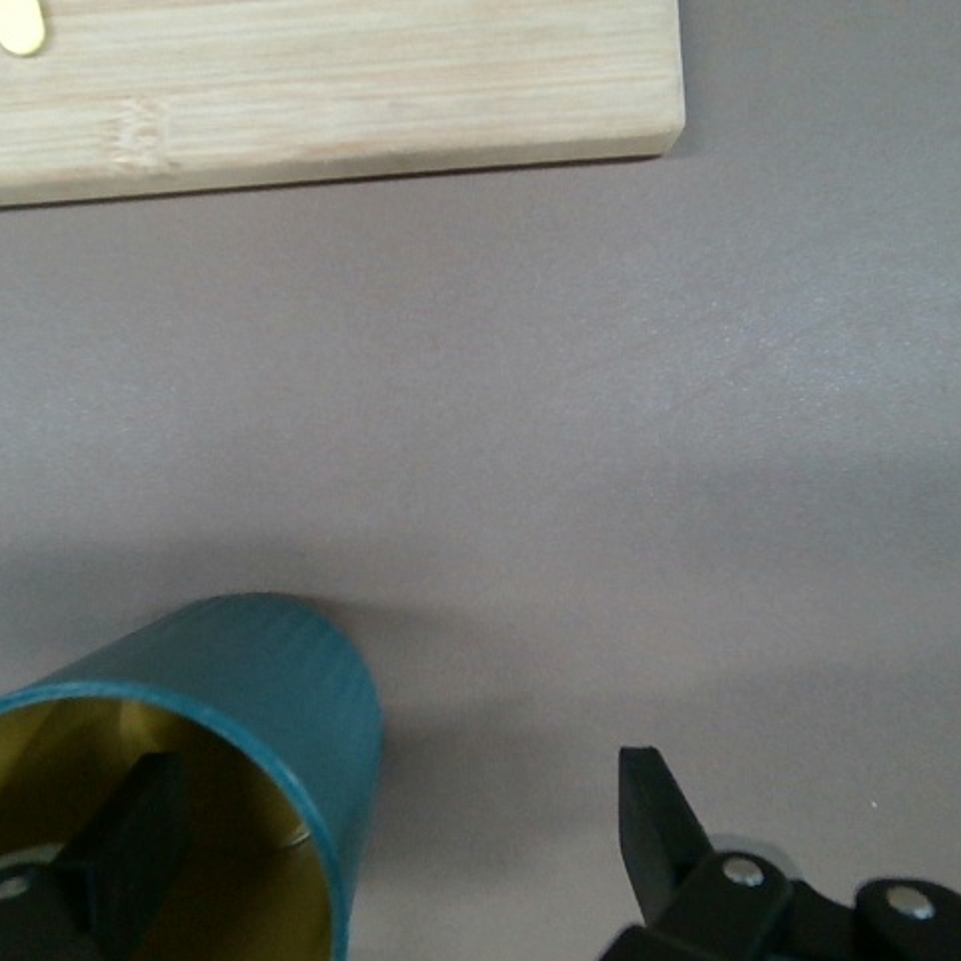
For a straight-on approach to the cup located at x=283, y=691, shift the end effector 21 mm left and 22 mm up.
